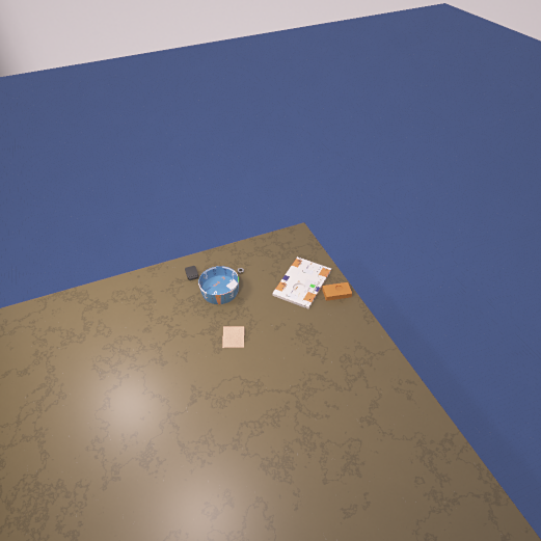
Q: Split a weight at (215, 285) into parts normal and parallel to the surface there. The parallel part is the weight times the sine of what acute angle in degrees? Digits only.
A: 0
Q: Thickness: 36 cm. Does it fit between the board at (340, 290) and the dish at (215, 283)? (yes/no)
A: No
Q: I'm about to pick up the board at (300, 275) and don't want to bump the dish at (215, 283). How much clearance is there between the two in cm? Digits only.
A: 9
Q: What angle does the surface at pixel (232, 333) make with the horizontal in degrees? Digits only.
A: 14
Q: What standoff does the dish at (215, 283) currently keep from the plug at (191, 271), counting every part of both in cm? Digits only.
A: 3
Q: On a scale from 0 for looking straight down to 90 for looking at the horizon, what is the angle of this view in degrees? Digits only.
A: 45
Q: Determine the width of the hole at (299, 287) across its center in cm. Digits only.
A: 3
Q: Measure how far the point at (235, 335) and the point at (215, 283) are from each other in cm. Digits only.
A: 18
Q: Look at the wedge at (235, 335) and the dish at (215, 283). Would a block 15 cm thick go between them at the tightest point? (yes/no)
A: No
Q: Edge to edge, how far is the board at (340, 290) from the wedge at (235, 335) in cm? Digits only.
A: 22
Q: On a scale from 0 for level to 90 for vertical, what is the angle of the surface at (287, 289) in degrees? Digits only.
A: 1
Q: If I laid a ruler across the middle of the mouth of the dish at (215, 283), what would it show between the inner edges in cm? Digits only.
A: 10
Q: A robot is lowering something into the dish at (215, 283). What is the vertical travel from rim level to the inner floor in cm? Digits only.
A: 3
